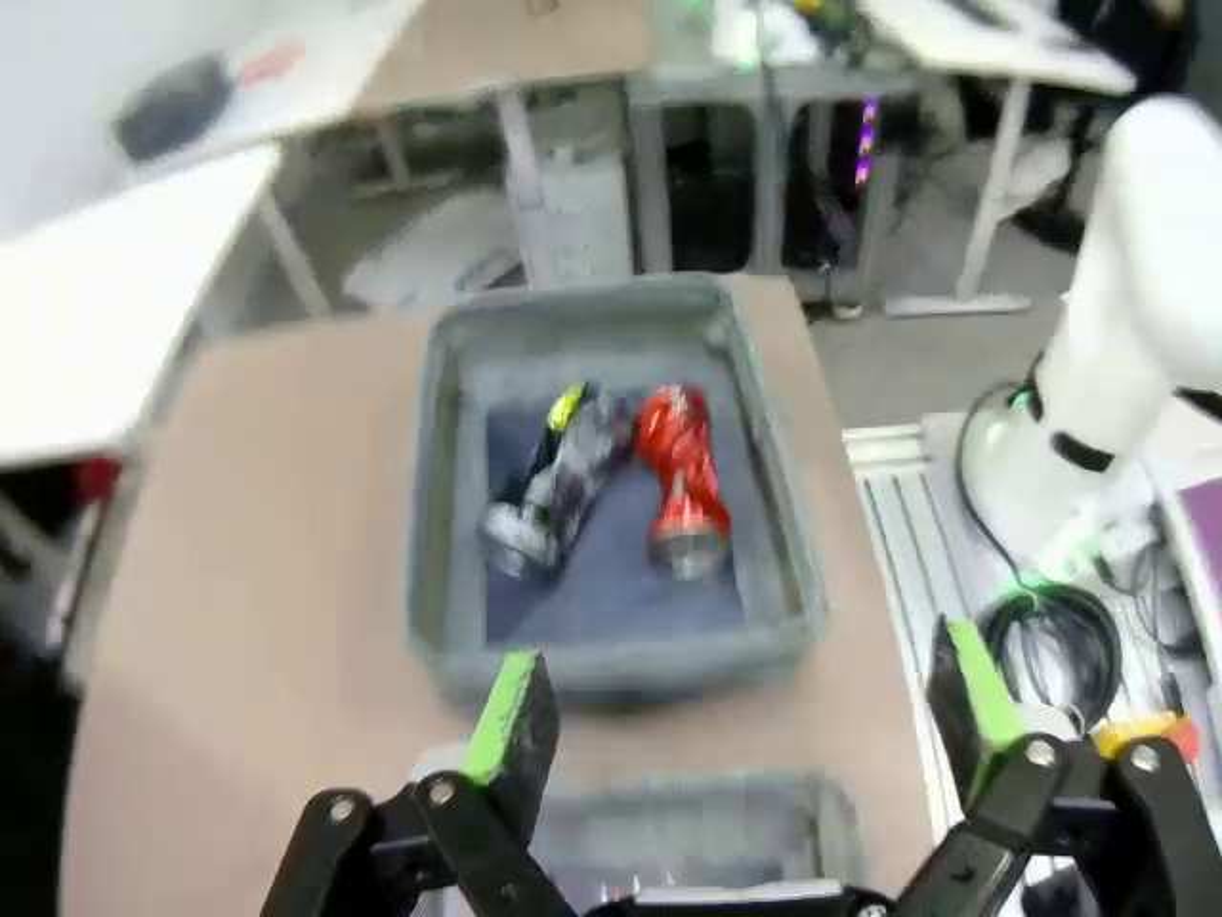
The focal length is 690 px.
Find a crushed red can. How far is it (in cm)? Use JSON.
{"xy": [690, 533], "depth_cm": 40.4}
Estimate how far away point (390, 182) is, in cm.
236.1
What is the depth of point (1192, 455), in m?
0.546
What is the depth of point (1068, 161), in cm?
187.4
